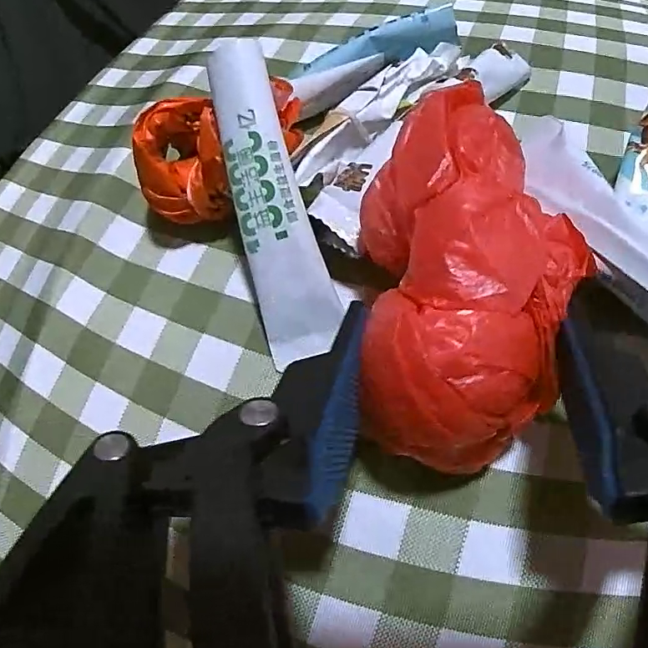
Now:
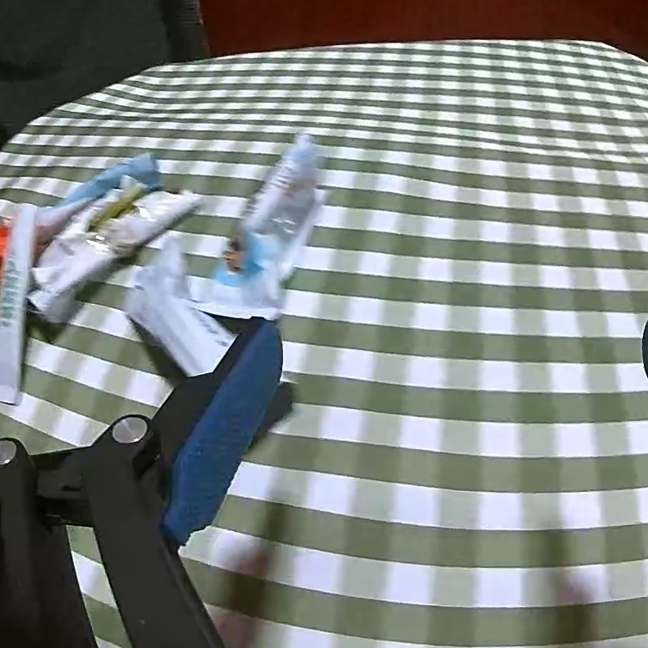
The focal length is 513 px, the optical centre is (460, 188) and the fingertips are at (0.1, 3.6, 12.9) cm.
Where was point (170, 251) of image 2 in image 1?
[565, 137]
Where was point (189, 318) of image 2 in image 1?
out of view
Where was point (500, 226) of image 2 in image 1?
out of view
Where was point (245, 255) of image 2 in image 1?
out of view
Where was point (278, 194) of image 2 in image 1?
out of view
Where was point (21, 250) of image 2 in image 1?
[270, 123]
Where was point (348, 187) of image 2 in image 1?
out of view
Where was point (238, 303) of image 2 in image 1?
out of view
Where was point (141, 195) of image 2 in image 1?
[462, 57]
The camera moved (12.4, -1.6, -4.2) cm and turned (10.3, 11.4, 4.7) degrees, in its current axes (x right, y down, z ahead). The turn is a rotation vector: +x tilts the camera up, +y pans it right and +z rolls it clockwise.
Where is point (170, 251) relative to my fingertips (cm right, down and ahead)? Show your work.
In image 1: (565, 137)
Lens distortion: too large to triangulate
Estimated depth ≈ 19.3 cm
Right of the camera ≈ -12.4 cm
Down from the camera ≈ 2.7 cm
From the fingertips = (right, down, depth) − fingertips = (-12.4, 2.7, 19.3) − (0.1, 3.6, 12.9) = (-12.5, -0.9, 6.4) cm
Between the fingers? no
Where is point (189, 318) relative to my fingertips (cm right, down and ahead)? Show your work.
In image 1: out of view, so can't triangulate
Estimated depth ≈ 15.9 cm
Right of the camera ≈ -9.5 cm
Down from the camera ≈ 4.6 cm
From the fingertips = (right, down, depth) − fingertips = (-9.5, 4.6, 15.9) − (0.1, 3.6, 12.9) = (-9.6, 1.0, 3.0) cm
Between the fingers? no
